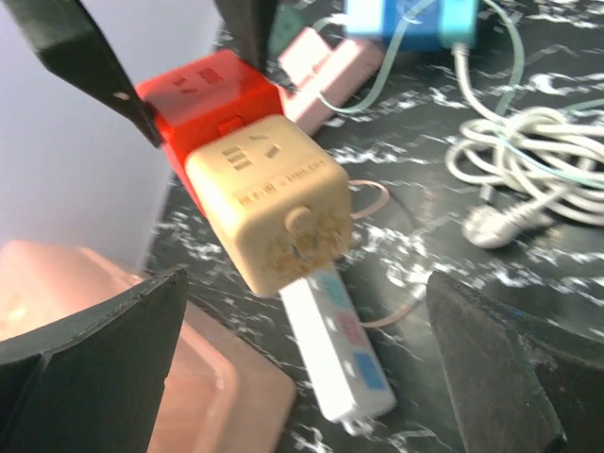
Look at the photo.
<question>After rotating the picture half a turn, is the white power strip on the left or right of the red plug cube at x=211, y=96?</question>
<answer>left</answer>
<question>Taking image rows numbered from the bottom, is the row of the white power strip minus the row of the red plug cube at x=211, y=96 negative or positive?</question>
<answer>negative</answer>
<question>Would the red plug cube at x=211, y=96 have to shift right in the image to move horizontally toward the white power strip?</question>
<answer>yes</answer>
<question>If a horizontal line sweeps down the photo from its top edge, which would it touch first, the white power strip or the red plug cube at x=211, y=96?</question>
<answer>the red plug cube</answer>
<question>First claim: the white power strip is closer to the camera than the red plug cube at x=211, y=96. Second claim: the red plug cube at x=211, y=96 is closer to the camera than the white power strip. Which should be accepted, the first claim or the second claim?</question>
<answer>the second claim</answer>
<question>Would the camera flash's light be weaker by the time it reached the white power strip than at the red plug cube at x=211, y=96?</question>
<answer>yes</answer>
